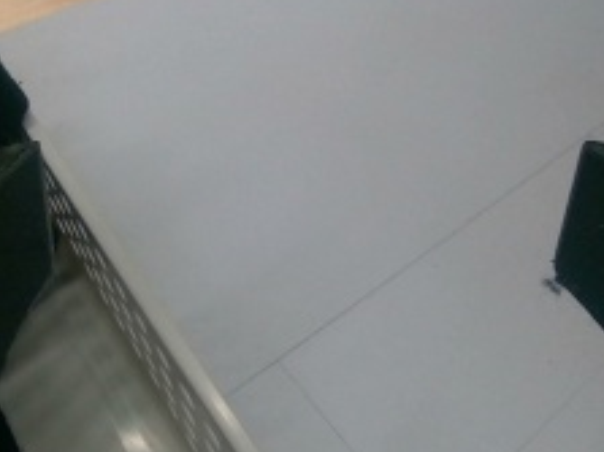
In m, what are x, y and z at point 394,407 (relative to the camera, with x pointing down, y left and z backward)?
(0.078, -0.039, -0.254)

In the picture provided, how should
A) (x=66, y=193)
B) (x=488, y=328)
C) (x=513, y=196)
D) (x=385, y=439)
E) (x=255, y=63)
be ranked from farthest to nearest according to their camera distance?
(x=255, y=63) > (x=513, y=196) > (x=488, y=328) > (x=385, y=439) > (x=66, y=193)

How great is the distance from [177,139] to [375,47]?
156mm

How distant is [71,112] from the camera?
0.34 meters

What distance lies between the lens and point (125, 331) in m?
0.24

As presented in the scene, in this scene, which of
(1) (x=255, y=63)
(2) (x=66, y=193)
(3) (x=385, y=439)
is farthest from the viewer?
(1) (x=255, y=63)

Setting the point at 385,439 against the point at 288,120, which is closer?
the point at 385,439

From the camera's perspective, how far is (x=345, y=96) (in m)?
0.37

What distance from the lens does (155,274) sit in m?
0.28

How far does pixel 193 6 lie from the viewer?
16.39 inches

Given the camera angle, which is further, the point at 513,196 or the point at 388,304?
the point at 513,196

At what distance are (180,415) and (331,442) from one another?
0.07 metres

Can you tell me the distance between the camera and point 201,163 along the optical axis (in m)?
0.33

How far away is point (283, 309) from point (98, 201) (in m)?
0.12

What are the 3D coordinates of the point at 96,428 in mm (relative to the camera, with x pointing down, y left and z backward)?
(83, 84, -235)

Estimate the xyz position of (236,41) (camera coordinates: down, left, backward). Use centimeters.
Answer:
(-12.5, 4.5, -39.6)

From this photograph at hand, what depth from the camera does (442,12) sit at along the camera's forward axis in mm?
434

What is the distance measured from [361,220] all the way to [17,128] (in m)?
0.17

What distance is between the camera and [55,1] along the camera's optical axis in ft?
1.44

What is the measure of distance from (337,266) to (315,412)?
0.07 m

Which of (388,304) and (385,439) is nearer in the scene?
(385,439)

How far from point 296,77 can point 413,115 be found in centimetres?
7.8

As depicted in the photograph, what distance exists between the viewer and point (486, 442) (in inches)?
9.82
